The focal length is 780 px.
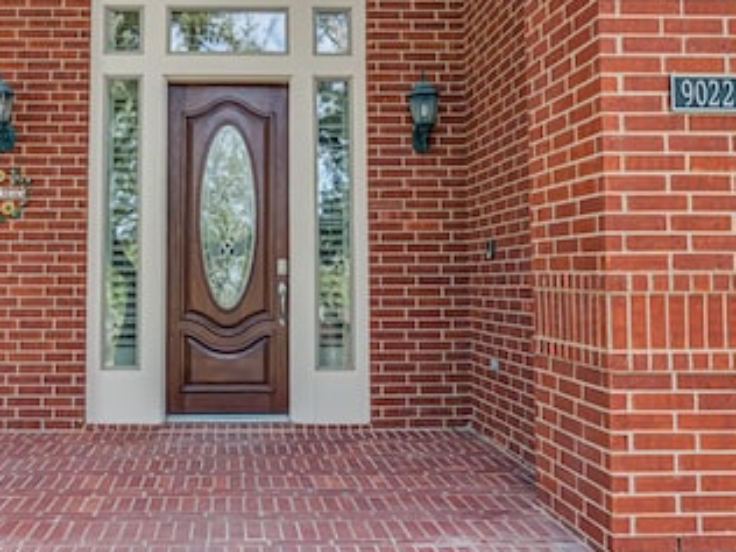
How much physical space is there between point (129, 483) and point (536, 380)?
1875 mm

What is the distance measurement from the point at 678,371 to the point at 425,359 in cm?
237

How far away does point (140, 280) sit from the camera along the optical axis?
4.81 metres

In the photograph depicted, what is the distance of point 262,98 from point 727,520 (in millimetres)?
3420

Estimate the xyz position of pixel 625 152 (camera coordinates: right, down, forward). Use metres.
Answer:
(0.86, -0.43, 2.88)

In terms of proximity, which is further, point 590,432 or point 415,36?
point 415,36

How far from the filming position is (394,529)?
3089 mm

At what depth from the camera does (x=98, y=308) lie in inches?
189

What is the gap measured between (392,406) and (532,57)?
8.06 feet

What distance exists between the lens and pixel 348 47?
5.06 metres

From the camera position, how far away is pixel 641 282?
9.41 ft

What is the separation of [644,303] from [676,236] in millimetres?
261

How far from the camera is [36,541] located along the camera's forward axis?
2.73 m

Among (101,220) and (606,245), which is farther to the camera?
(101,220)

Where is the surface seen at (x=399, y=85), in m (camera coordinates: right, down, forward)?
(0.18, -1.24, 5.10)

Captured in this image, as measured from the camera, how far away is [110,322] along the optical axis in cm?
485

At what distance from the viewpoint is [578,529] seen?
314 cm

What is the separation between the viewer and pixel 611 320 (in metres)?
2.86

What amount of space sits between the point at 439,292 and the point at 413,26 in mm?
1726

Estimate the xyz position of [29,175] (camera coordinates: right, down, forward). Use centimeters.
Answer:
(-214, -63, 464)

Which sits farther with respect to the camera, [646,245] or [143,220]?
[143,220]
